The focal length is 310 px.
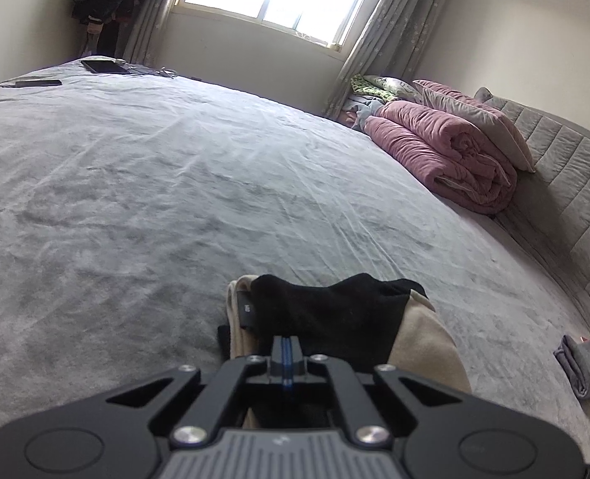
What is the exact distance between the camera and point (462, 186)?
1.084 metres

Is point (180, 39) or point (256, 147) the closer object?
point (256, 147)

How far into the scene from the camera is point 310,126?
43.33 inches

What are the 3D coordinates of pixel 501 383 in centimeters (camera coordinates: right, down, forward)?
(25.4, 16.5, 28.6)

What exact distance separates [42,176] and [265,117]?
2.606ft

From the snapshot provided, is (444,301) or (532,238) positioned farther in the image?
(532,238)

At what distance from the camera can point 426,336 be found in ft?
0.721

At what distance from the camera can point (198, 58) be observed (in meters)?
2.092

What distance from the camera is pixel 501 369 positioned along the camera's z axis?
312mm

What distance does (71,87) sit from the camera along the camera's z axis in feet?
2.210

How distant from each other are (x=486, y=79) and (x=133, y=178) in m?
2.161

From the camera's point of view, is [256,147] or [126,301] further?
[256,147]

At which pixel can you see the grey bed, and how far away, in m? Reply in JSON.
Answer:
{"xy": [160, 178], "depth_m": 0.364}

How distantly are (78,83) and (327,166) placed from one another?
817 millimetres

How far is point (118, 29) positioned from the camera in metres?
1.687

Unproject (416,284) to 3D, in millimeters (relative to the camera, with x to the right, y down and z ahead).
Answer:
(120, 43, 291)

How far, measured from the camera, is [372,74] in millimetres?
2271

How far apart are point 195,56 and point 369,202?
222.2cm
